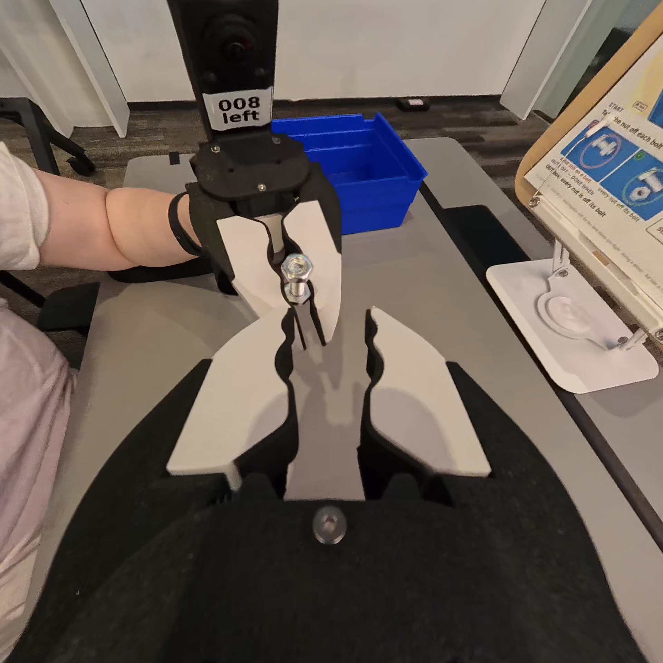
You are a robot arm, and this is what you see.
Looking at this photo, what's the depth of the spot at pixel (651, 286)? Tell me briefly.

Estimated at 260 mm.

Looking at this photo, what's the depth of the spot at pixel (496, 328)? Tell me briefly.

Estimated at 408 mm.

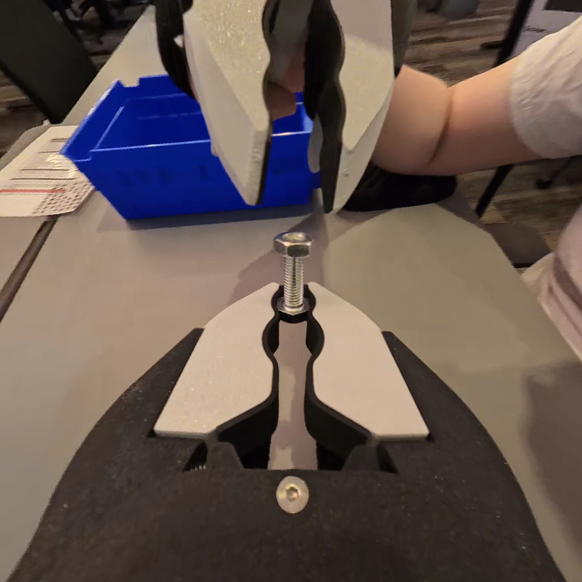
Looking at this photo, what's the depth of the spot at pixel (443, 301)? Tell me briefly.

Estimated at 287 mm.

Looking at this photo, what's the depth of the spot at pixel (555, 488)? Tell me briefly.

Estimated at 189 mm.

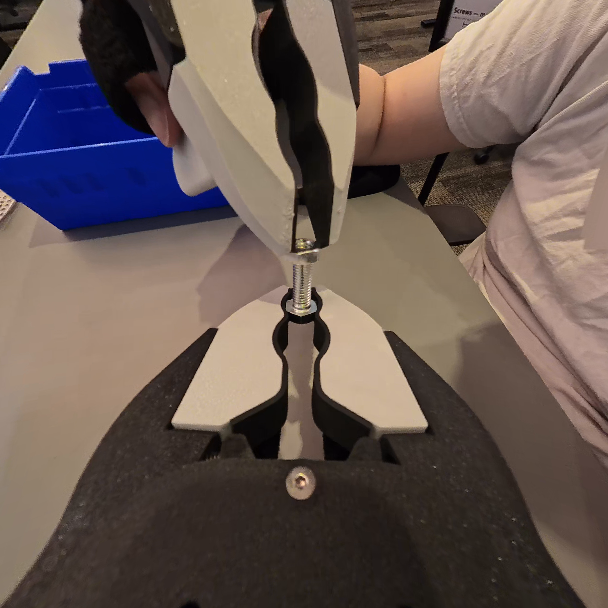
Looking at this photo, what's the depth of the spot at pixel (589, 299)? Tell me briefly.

Estimated at 224 mm.

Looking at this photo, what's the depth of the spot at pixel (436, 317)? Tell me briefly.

Estimated at 273 mm.

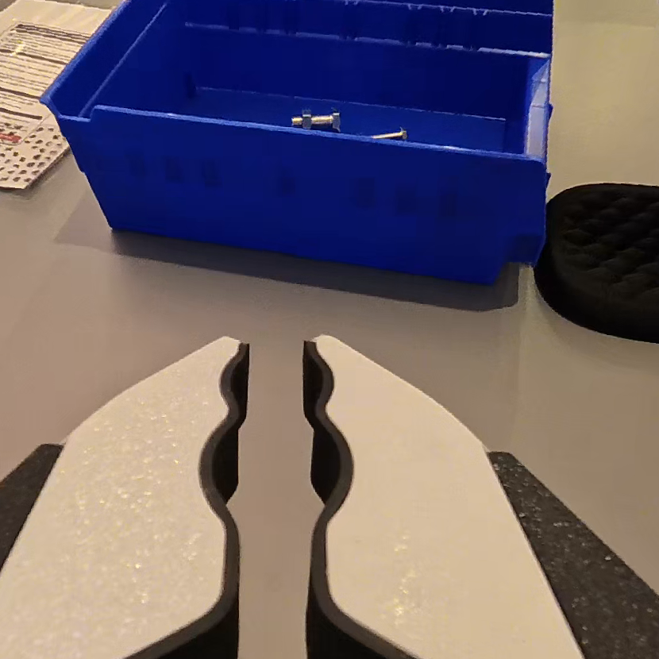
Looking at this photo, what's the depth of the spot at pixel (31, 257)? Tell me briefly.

Estimated at 430 mm.

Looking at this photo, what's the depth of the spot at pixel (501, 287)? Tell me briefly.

Estimated at 417 mm.

